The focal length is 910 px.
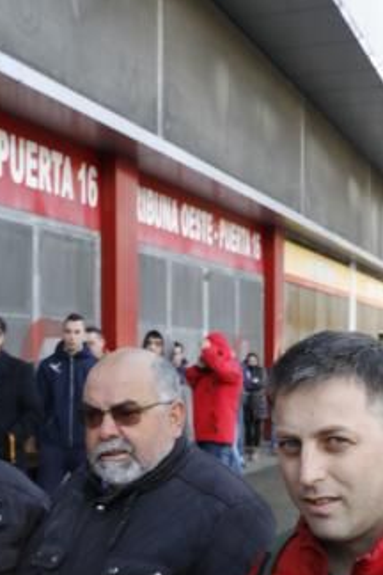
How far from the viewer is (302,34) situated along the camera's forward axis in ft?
48.8

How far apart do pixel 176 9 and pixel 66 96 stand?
12.1 feet

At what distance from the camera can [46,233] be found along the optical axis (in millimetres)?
10531

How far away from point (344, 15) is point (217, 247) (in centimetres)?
406

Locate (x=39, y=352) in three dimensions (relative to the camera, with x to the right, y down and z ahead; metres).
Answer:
(-1.72, 0.74, 10.41)

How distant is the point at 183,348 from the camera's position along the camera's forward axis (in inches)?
561

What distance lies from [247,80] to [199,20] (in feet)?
6.83

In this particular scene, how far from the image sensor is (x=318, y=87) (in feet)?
58.0

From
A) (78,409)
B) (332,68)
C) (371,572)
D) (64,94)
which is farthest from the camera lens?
(332,68)

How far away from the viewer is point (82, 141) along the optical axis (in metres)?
11.0

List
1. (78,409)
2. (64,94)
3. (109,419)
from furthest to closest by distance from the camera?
(64,94)
(78,409)
(109,419)

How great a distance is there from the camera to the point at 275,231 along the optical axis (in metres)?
18.0

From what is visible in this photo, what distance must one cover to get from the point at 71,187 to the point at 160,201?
2.61m

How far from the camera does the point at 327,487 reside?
1.48m

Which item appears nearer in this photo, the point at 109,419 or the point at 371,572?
the point at 371,572

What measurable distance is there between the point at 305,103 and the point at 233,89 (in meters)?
4.12

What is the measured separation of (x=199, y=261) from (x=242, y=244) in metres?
2.19

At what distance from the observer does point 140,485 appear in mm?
2071

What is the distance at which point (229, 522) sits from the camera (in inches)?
80.0

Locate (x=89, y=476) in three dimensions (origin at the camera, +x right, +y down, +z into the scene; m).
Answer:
(-0.25, 0.45, 2.17)

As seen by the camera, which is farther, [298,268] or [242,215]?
[298,268]

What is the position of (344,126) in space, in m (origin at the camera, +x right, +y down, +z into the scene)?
(3.34, -3.44, 20.53)

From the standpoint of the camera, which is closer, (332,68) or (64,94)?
(64,94)
